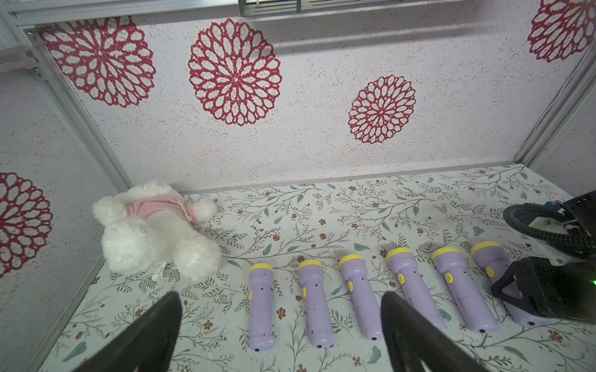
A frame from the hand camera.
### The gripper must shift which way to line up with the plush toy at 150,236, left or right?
left

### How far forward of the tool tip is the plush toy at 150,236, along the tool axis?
about 182 millimeters

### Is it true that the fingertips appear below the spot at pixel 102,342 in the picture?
no

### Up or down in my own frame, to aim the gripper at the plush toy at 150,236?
down

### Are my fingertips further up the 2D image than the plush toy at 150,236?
no

